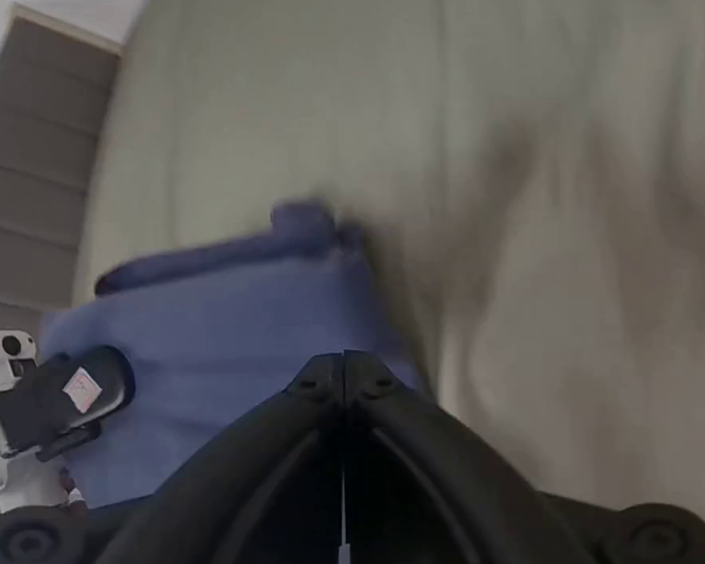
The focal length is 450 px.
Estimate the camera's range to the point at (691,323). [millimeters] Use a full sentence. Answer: From where the picture was taken, the point at (691,323) is about 120 millimeters away.
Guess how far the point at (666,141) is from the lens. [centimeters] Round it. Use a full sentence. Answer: The camera sees the point at (666,141) at a depth of 13 centimeters.
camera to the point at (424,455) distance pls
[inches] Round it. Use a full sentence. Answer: The z-distance from the camera to the point at (424,455) is 3 inches.
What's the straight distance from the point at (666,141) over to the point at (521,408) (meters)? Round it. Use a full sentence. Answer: The actual distance between the point at (666,141) and the point at (521,408) is close to 0.11 meters.
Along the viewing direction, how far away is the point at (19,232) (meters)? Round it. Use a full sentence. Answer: The camera is separated from the point at (19,232) by 0.87 meters.
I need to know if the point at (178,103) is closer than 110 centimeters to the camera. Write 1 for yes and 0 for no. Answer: 1
